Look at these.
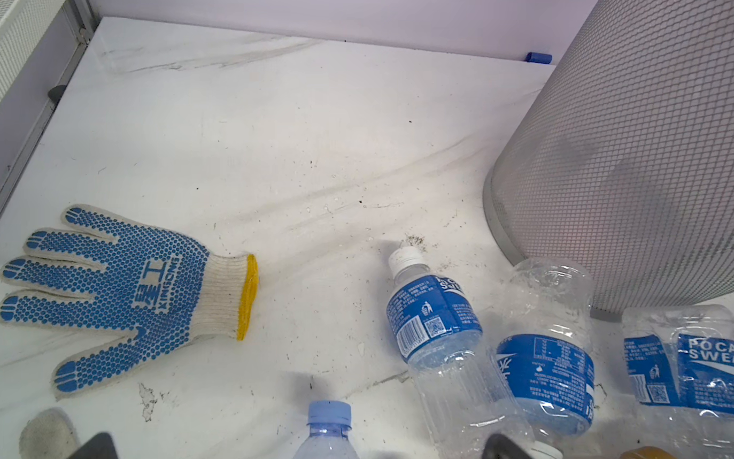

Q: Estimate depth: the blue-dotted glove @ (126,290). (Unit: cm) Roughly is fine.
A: 28
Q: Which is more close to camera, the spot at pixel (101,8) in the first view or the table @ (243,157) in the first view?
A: table @ (243,157) in the first view
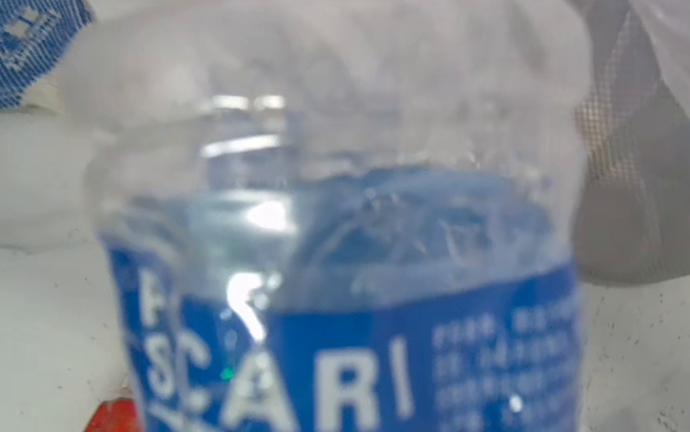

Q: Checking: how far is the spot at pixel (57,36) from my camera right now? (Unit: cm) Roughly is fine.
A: 42
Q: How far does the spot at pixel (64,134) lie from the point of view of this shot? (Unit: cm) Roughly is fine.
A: 41
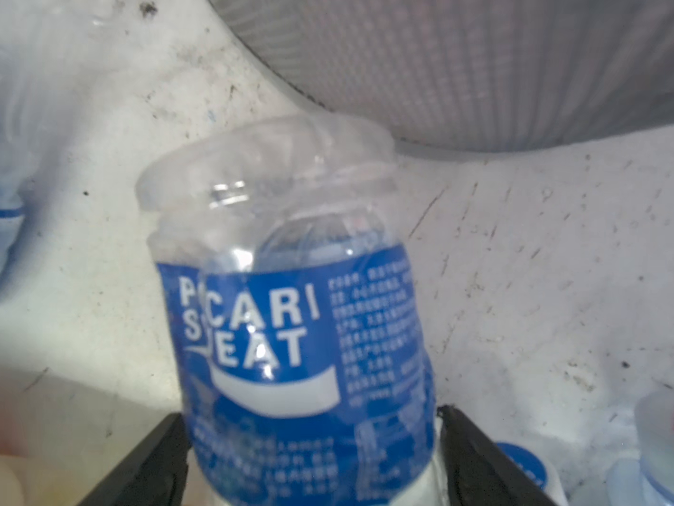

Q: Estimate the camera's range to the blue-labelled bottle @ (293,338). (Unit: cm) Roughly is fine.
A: 5
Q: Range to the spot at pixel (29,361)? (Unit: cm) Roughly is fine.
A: 11
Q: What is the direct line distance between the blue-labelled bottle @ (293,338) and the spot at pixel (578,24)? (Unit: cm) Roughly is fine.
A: 6
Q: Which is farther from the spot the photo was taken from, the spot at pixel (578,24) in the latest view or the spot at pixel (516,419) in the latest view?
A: spot at pixel (516,419) in the latest view
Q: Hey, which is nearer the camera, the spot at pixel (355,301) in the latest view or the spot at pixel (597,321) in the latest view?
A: spot at pixel (355,301) in the latest view
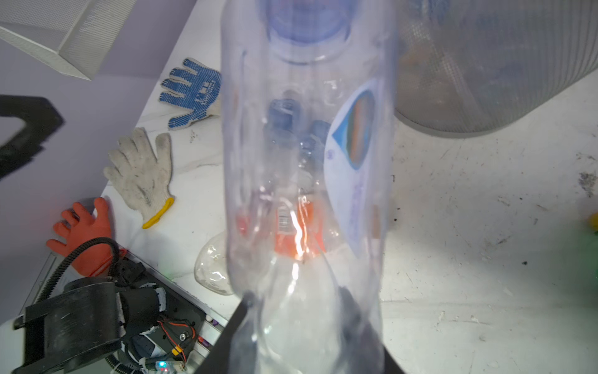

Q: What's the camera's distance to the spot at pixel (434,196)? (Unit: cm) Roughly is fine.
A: 28
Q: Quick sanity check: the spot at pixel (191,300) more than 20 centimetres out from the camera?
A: yep
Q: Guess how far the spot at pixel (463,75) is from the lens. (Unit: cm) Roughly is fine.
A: 20
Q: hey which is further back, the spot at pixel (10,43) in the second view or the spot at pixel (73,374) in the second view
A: spot at pixel (10,43) in the second view
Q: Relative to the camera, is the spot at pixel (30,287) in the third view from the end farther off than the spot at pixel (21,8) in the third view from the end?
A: nope
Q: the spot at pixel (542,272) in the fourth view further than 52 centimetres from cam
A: nope
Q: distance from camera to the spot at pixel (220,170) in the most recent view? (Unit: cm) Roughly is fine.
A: 39
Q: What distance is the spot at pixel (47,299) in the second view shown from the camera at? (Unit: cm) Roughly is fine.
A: 37
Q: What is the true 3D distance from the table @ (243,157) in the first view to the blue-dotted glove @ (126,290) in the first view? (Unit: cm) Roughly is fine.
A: 18
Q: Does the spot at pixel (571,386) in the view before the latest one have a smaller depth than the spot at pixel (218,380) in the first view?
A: yep
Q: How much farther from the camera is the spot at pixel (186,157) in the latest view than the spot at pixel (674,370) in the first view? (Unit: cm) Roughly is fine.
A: 12
